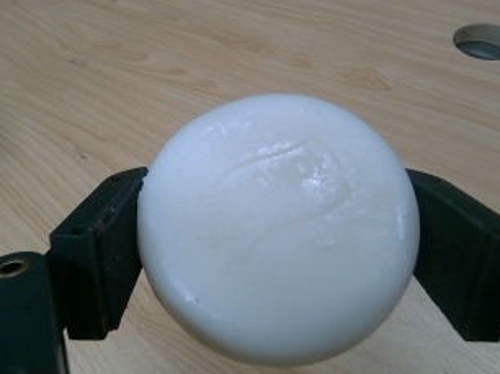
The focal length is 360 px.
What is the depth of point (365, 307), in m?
0.073
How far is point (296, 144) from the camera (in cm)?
8.3
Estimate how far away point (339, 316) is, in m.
0.072
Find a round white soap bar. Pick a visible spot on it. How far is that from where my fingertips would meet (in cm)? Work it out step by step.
Where the fingertips would meet: at (269, 205), depth ≈ 11.2 cm
Round white soap bar: at (278, 222), depth ≈ 7.7 cm
Forward = object depth - fingertip depth = 7.7 - 11.2 = -3.5 cm
Right of the fingertips ≈ -0.1 cm
Down from the fingertips ≈ 0.1 cm
Distance = √(forward² + right² + down²) = √((-3.5)² + (-0.1)² + 0.1²) = 3.5 cm
